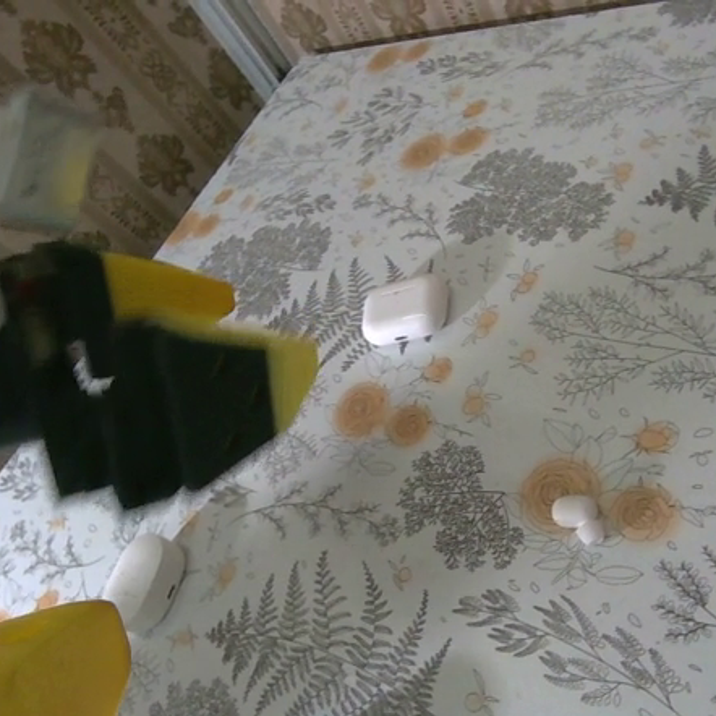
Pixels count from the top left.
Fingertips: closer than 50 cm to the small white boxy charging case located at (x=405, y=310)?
Yes.
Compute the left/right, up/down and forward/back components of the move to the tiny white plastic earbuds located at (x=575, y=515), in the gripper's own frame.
6.6 cm right, 10.7 cm down, 17.3 cm forward.
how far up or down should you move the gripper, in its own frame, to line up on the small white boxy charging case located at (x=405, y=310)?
5.4 cm down.
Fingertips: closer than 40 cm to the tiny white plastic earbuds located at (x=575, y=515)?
Yes.
